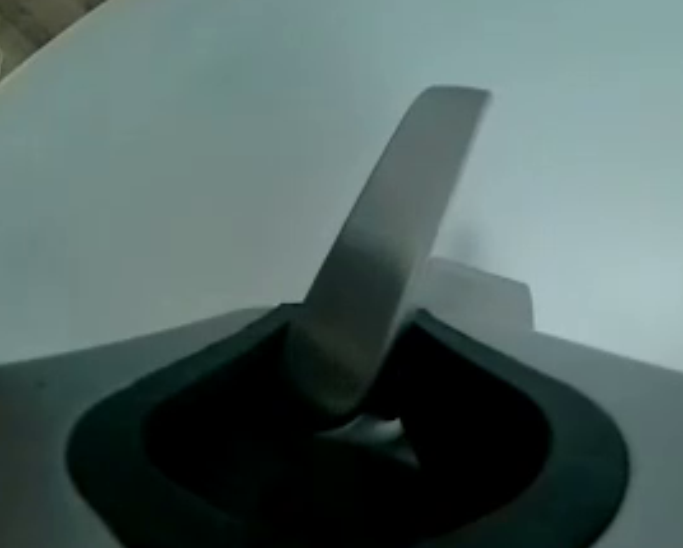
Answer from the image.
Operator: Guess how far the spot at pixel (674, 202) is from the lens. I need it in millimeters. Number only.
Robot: 202
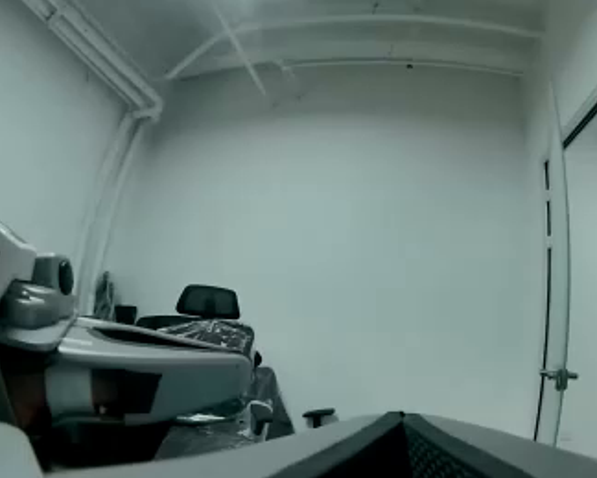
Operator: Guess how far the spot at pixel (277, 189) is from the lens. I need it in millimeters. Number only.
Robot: 2130
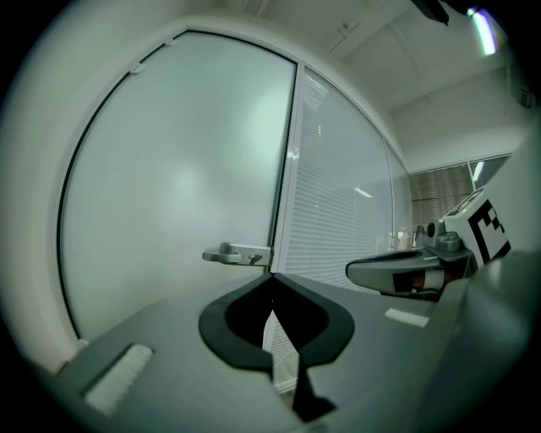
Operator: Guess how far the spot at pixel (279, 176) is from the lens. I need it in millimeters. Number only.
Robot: 460
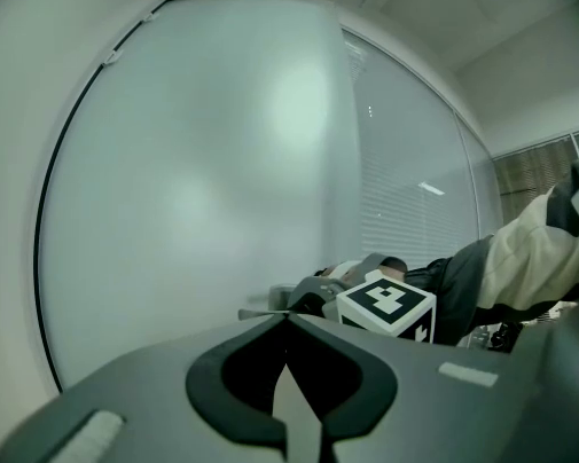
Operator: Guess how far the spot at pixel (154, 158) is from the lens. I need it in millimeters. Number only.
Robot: 339
